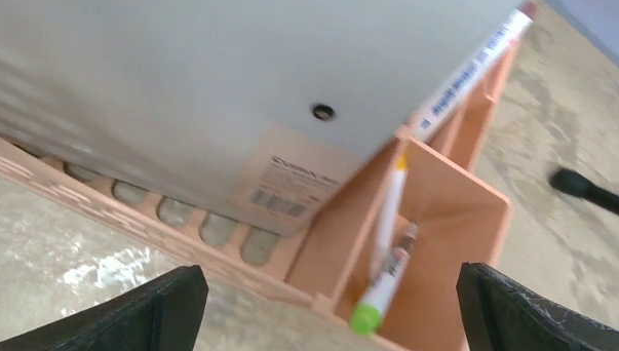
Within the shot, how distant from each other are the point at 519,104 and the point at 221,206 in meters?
0.239

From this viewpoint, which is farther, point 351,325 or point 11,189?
point 11,189

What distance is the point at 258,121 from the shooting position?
0.527ft

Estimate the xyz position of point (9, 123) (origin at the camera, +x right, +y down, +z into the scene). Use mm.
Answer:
(-126, -22, 202)

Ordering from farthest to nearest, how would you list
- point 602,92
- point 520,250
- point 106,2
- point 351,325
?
point 602,92 > point 520,250 > point 351,325 > point 106,2

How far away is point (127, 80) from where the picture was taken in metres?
0.158

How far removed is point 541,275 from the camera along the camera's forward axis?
0.299m

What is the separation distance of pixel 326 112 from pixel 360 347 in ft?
0.531

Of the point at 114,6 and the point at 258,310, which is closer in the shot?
the point at 114,6

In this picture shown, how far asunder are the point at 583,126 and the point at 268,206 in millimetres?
281

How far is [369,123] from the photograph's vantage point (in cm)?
14.7

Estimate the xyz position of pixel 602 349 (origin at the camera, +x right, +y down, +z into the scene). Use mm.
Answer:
(52, 31, 71)

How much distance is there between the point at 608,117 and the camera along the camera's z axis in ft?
1.158

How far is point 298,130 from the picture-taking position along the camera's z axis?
0.160 m

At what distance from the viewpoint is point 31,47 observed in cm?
15.5

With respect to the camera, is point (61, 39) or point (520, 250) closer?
point (61, 39)

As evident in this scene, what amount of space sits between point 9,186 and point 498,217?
0.755 feet

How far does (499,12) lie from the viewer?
102 millimetres

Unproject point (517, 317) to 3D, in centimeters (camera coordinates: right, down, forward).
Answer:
(5.1, 3.5, 10.2)

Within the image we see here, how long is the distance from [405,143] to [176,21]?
100 mm

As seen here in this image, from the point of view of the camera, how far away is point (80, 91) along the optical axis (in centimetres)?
17.0

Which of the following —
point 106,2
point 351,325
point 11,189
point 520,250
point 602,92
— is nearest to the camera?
point 106,2

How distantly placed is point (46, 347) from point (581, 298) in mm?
341
